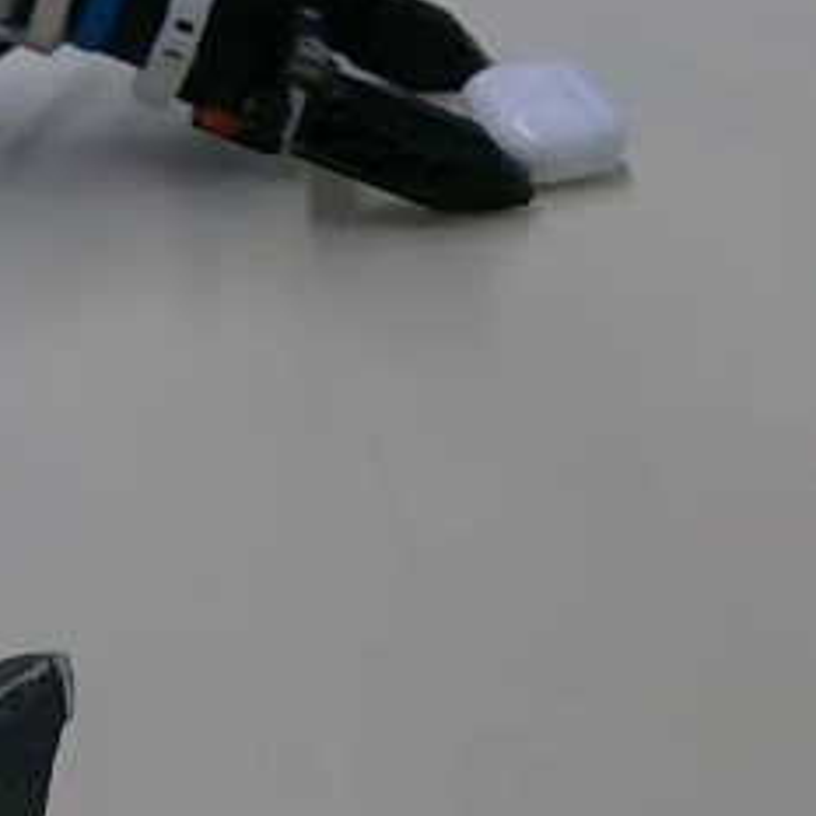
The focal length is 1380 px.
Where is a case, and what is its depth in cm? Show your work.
Location: (551, 117)
Edges: (498, 65), (602, 175)
Size in the image = sqrt((602 - 498)**2 + (175 - 65)**2) = 151 px
True size ~ 5.1 cm
Depth = focal length * true size / size in the image = 1380 * 5.1 / 151 = 46.6 cm
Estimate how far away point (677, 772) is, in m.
0.28
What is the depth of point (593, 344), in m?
0.38
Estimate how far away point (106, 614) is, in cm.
30.1
